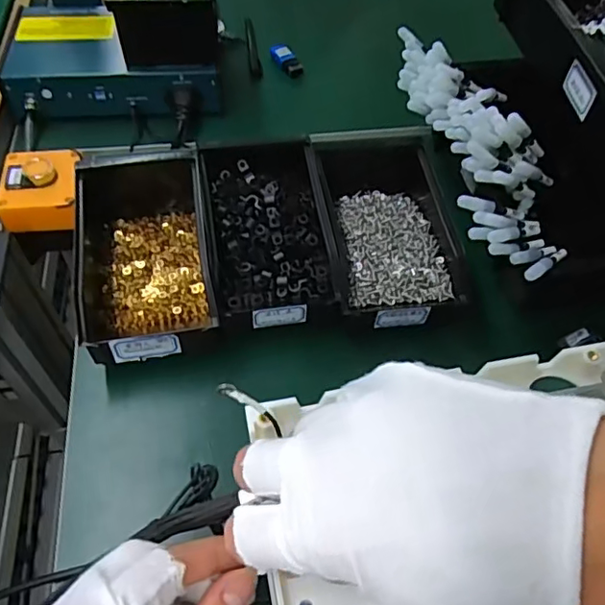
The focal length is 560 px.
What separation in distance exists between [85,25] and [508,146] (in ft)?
1.658

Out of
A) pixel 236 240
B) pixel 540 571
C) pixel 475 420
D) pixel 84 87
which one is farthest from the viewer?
pixel 84 87

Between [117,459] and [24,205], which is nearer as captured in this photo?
[117,459]

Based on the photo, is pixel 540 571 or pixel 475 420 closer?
pixel 540 571

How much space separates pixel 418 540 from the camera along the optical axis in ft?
0.551

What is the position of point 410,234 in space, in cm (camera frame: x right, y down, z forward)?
(9.5, -6.0, 49.4)

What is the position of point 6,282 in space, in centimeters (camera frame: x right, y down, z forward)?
(-24.8, -1.6, 47.0)

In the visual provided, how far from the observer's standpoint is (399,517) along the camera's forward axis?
171 millimetres

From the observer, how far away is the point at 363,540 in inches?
6.74

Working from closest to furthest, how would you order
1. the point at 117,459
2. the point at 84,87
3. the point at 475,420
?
the point at 475,420 < the point at 117,459 < the point at 84,87

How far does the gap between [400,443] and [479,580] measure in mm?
45

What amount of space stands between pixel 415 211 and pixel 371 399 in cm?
34.9

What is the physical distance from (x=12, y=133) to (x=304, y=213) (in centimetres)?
34.7

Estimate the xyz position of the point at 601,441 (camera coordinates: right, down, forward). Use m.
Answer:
(0.089, 0.041, 0.166)

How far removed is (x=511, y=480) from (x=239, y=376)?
1.014 ft

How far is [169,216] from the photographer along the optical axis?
53.5 cm

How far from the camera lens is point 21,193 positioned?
1.690 feet

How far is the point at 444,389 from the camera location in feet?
0.632

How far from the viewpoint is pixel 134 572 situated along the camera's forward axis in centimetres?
20.9

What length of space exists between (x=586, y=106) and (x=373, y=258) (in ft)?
0.757

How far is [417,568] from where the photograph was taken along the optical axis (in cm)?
17.0

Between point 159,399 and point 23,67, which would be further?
point 23,67

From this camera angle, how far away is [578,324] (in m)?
0.495
